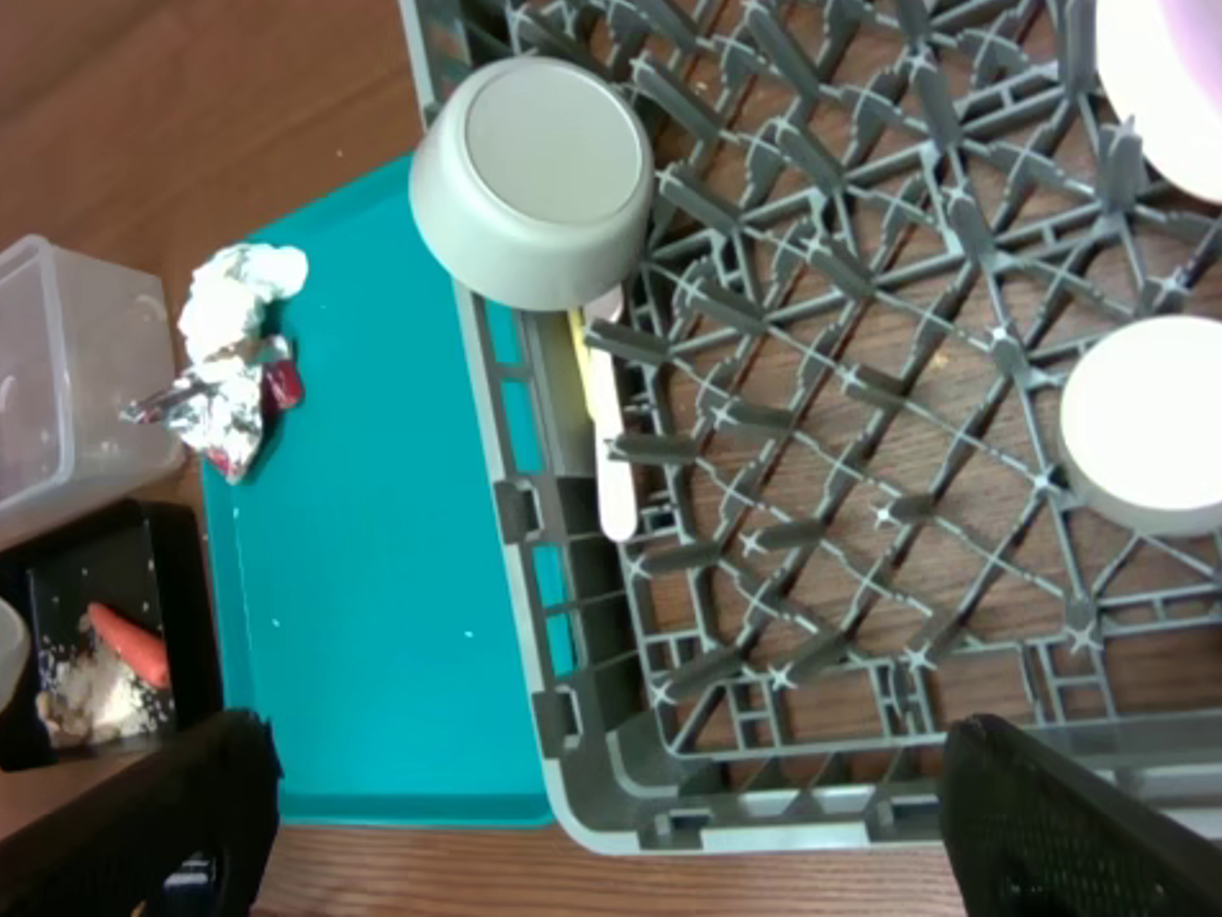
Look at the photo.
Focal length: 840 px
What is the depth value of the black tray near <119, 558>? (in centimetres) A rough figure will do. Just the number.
69
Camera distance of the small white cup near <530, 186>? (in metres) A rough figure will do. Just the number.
0.36
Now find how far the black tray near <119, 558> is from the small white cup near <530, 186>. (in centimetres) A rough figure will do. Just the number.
54
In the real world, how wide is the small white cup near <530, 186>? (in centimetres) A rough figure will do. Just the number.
10
